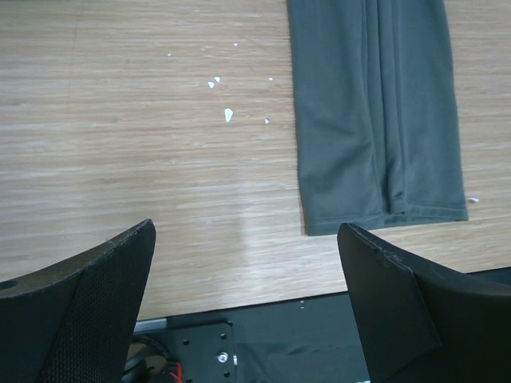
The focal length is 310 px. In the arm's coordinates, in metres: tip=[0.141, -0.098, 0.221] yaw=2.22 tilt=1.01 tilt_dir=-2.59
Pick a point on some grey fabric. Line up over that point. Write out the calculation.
Grey fabric: pixel (377, 111)
Where the gripper would land: (220, 233)
Error right in the image ≈ 0.197 m
Error up in the image ≈ 0.155 m
Image right, in the arm's axes = (cos(yaw), sin(yaw)) = (cos(2.22), sin(2.22)) = (-0.605, 0.797)
Image up, in the arm's axes = (-sin(yaw), cos(yaw)) = (-0.797, -0.605)
Move = error right · image right + error up · image up = 0.197 · (-0.605, 0.797) + 0.155 · (-0.797, -0.605) = (-0.243, 0.063) m
New position = tip + move = (0.141, -0.098) + (-0.243, 0.063) = (-0.102, -0.035) m
Distance to move = √((-0.243)² + 0.063²) = 0.251 m
Lined up before moving (within 0.02 m)? 0.251 ≥ 0.02, so no
